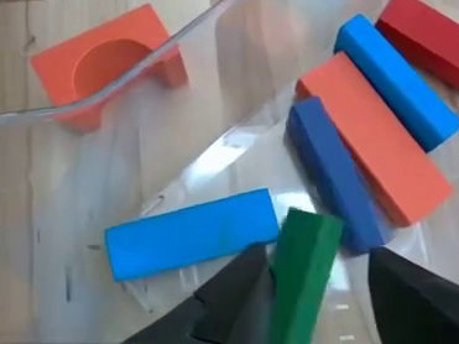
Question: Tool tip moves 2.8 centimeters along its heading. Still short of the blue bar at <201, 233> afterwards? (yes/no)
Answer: yes

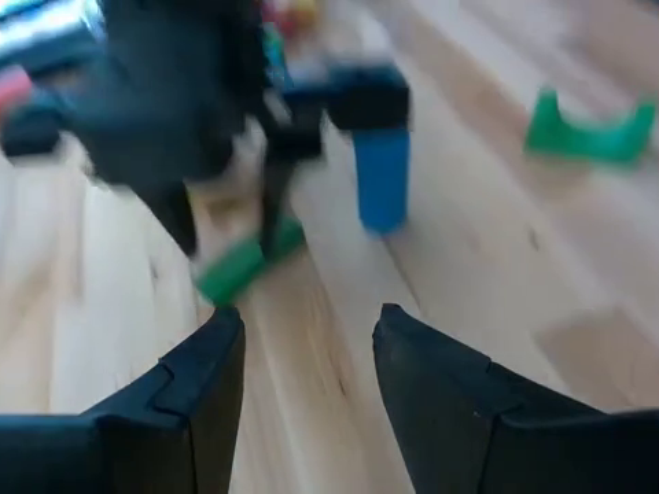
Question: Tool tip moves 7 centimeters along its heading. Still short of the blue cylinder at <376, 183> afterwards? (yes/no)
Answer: yes

